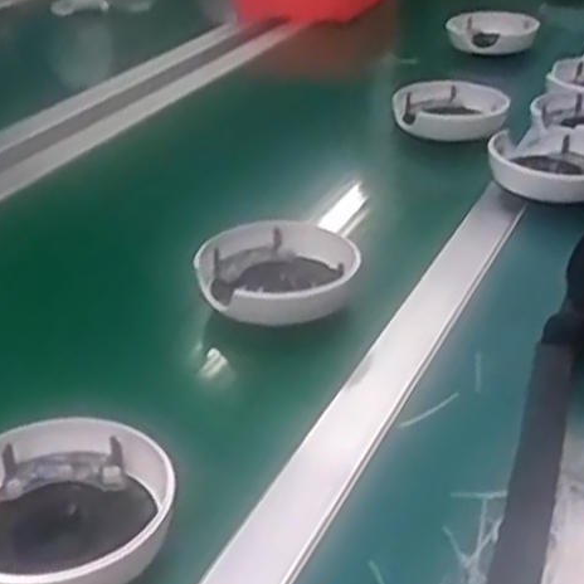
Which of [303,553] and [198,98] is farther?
[198,98]

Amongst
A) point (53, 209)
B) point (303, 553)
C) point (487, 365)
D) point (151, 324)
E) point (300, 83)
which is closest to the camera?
point (303, 553)

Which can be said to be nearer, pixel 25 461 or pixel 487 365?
pixel 25 461

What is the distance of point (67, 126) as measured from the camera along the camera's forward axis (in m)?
1.613

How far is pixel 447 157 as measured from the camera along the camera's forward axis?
95.4 cm

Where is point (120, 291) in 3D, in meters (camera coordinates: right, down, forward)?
(-0.337, -0.002, 1.867)

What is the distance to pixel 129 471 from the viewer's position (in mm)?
523

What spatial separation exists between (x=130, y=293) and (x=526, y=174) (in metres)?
1.178

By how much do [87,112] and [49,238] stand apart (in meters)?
0.292

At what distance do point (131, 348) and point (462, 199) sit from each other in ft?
3.722

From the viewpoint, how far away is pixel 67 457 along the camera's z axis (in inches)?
20.43

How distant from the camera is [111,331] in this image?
1896mm

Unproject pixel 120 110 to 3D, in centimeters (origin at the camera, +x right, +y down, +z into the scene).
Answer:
(-28.8, -30.5, 158.7)

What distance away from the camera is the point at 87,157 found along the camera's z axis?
1.680m

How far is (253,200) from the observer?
1823mm

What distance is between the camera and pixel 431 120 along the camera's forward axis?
962 millimetres

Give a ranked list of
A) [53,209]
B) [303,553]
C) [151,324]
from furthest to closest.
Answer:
1. [151,324]
2. [53,209]
3. [303,553]

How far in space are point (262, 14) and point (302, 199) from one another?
52.8 centimetres

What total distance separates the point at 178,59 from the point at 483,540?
1.153 meters

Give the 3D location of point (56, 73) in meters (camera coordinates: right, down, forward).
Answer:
(-0.389, -0.360, 1.558)

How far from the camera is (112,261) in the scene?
183.4 cm

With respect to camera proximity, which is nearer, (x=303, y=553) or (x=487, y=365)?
(x=303, y=553)

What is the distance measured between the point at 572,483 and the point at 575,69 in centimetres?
64.4
